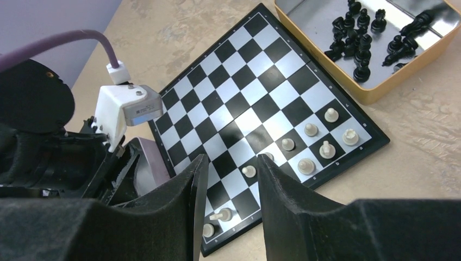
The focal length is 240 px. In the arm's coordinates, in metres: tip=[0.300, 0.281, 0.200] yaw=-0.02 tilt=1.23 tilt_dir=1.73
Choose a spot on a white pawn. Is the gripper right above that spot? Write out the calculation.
White pawn: pixel (331, 115)
Where the gripper would land: (294, 181)
Error right in the image ≈ 0.054 m
Error up in the image ≈ 0.075 m
Image right, in the arm's axes = (cos(yaw), sin(yaw)) = (cos(-0.02), sin(-0.02)) = (1.000, -0.020)
Image up, in the arm's axes = (-sin(yaw), cos(yaw)) = (0.020, 1.000)
Move = error right × image right + error up × image up = 0.054 × (1.000, -0.020) + 0.075 × (0.020, 1.000) = (0.056, 0.074) m
New position = tip + move = (0.300, 0.281) + (0.056, 0.074) = (0.356, 0.355) m
Length of the move = √(0.056² + 0.074²) = 0.093 m
Lined up (within 0.02 m)? 0.093 ≥ 0.02, so no
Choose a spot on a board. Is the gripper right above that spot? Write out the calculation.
Board: pixel (255, 89)
Where the gripper would land: (294, 181)
Error right in the image ≈ -0.047 m
Error up in the image ≈ 0.133 m
Image right, in the arm's axes = (cos(yaw), sin(yaw)) = (cos(-0.02), sin(-0.02)) = (1.000, -0.020)
Image up, in the arm's axes = (-sin(yaw), cos(yaw)) = (0.020, 1.000)
Move = error right × image right + error up × image up = -0.047 × (1.000, -0.020) + 0.133 × (0.020, 1.000) = (-0.044, 0.134) m
New position = tip + move = (0.300, 0.281) + (-0.044, 0.134) = (0.256, 0.415) m
Length of the move = √((-0.044)² + 0.134²) = 0.141 m
Lined up (within 0.02 m)? 0.141 ≥ 0.02, so no
